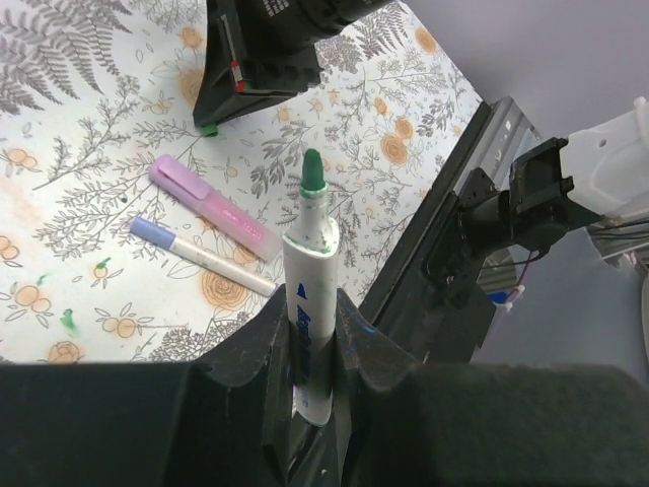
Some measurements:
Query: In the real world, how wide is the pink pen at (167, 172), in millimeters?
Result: Around 22 mm.
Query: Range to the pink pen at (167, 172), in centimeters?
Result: Around 29 cm.
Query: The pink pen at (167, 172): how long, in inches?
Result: Around 5 in.
